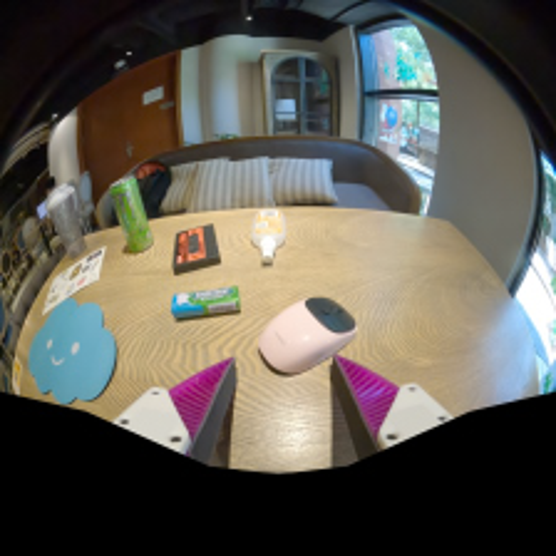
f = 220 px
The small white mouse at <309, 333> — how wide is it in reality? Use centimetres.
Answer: approximately 6.1 cm
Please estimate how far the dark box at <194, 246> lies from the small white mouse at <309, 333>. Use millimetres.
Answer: approximately 244 mm
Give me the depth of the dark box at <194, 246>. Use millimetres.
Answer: approximately 341 mm
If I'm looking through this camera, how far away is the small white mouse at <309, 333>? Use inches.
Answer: approximately 7.7 in
